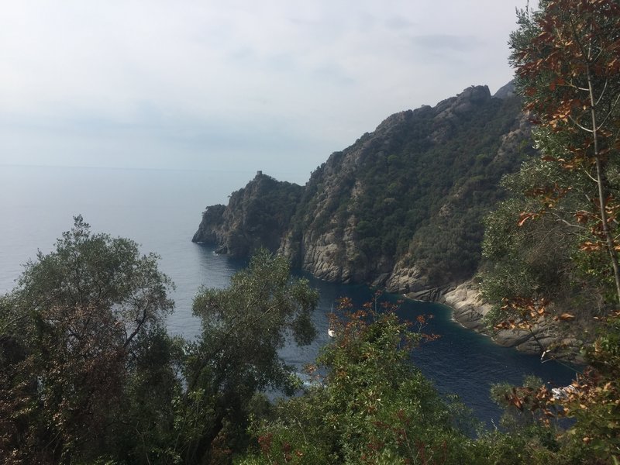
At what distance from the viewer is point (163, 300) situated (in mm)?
23734

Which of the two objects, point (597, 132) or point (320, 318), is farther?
point (320, 318)

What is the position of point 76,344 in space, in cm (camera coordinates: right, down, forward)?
(-863, 414, 1428)

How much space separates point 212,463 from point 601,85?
692 inches

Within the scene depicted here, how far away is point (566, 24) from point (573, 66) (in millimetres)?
652

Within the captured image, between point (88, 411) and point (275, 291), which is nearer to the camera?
point (88, 411)

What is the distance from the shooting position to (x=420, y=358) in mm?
57875

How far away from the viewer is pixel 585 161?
4.95 meters

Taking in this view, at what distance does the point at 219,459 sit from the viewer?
1329cm

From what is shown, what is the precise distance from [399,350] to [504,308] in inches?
338

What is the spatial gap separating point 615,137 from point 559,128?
624mm

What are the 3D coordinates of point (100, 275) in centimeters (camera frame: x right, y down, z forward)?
(-1202, 247, 2217)

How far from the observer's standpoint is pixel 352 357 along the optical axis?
43.9ft

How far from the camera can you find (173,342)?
2378 cm

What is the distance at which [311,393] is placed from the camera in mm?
14266

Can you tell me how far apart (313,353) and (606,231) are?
190 feet

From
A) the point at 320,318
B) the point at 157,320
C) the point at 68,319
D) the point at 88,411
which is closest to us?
the point at 88,411

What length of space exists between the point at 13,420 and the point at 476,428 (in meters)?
22.2

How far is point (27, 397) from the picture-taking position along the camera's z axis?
1142 centimetres

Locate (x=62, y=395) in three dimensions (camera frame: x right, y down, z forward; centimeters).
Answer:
(-775, 511, 1211)

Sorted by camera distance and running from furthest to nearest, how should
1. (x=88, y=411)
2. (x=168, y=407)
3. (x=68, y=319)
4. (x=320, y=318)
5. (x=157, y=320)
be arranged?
1. (x=320, y=318)
2. (x=157, y=320)
3. (x=168, y=407)
4. (x=68, y=319)
5. (x=88, y=411)

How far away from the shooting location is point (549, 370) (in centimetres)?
5209

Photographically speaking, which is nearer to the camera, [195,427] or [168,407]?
[195,427]
